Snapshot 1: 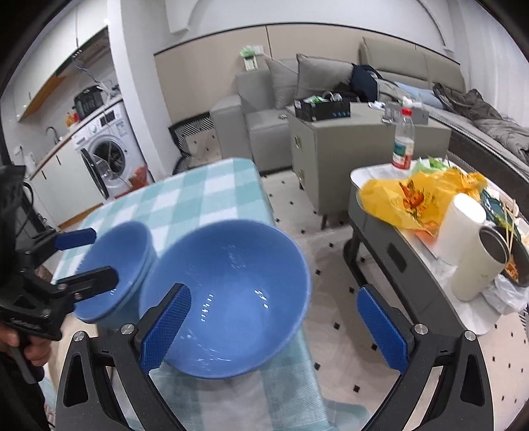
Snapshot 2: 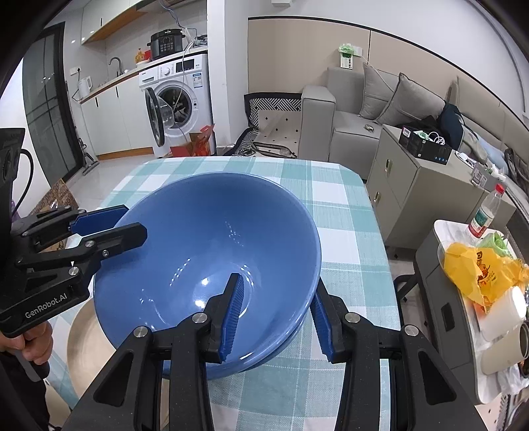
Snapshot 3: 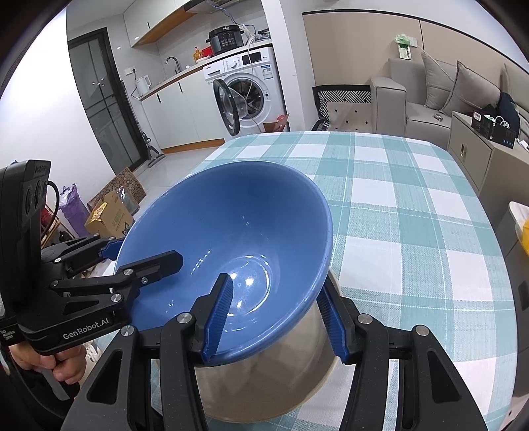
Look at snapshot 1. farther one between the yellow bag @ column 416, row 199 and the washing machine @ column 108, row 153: The washing machine.
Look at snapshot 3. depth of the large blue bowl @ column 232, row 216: 19.7cm.
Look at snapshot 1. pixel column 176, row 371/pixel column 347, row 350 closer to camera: Pixel column 176, row 371.
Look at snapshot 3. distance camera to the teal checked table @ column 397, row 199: 28.8cm.
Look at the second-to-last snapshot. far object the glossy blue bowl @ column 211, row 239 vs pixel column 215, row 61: Pixel column 215, row 61.
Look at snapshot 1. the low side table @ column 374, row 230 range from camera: 51.6cm.
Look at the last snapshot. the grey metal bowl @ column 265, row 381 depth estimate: 14.3cm.
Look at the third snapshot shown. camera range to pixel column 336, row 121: 171.0cm.
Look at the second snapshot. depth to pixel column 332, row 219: 37.0cm.
